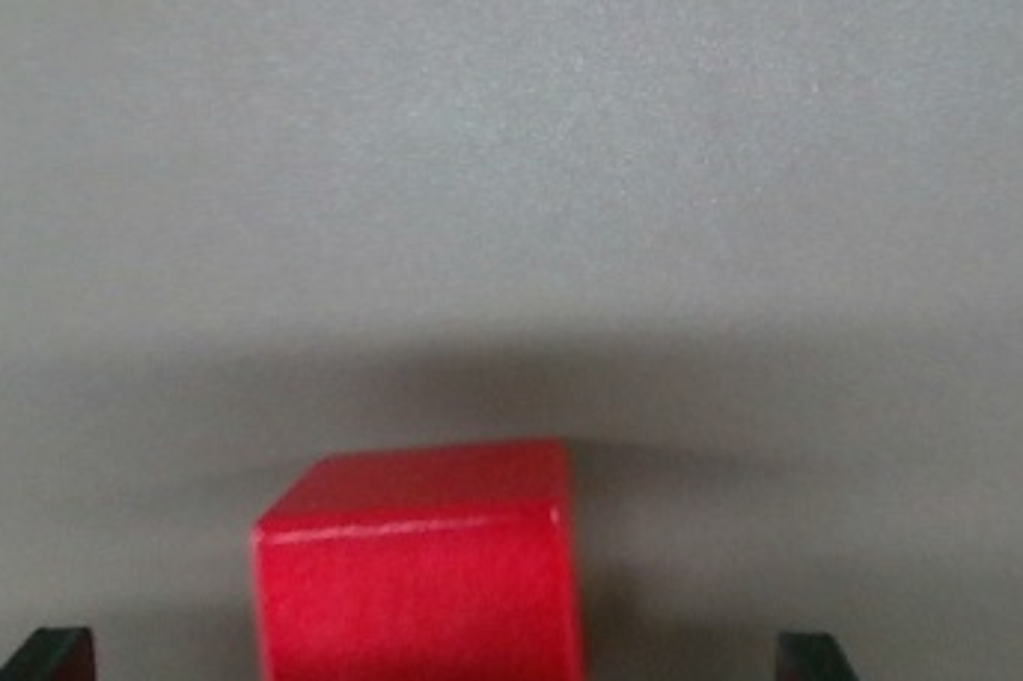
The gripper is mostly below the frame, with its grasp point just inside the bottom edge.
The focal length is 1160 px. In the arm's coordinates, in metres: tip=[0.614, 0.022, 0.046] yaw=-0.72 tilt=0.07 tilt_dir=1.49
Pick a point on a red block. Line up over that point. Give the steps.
Red block: pixel (414, 569)
Going straight down, the gripper lands at: (441, 653)
Gap right in the picture ≈ -0.003 m
Gap up in the picture ≈ 0.013 m
Picture right, in the arm's axes = (cos(yaw), sin(yaw)) = (cos(-0.72), sin(-0.72)) = (0.752, -0.659)
Picture up, in the arm's axes = (-sin(yaw), cos(yaw)) = (0.659, 0.752)
Move = gap right × picture right + gap up × picture up = -0.003 × (0.752, -0.659) + 0.013 × (0.659, 0.752) = (0.006, 0.012) m
New position = tip + move = (0.614, 0.022) + (0.006, 0.012) = (0.620, 0.034) m
Length of the move = √(0.006² + 0.012²) = 0.013 m
Lined up before the move (within 0.02 m)? 0.013 < 0.02, so yes
